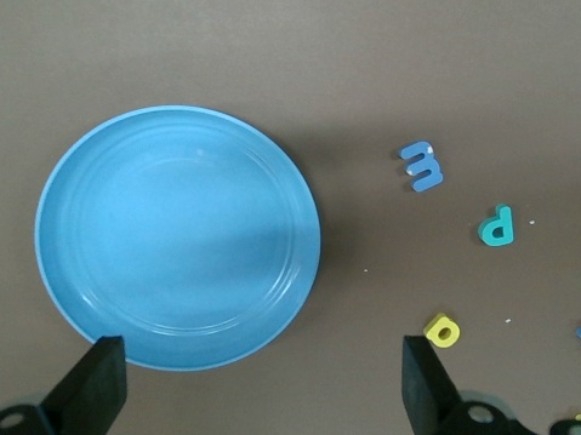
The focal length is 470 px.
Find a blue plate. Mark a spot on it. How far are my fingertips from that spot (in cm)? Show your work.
Where the fingertips would meet: pixel (265, 346), depth ≈ 16.4 cm
Blue plate: pixel (178, 229), depth ≈ 34.7 cm
Forward = object depth - fingertip depth = 34.7 - 16.4 = 18.3 cm
Right of the fingertips ≈ -7.5 cm
Down from the fingertips ≈ -1.7 cm
Total distance = √(forward² + right² + down²) = √(18.3² + (-7.5)² + (-1.7)²) = 19.9 cm
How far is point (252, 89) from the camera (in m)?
0.338
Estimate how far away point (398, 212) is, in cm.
36.5
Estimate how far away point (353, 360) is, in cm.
38.6
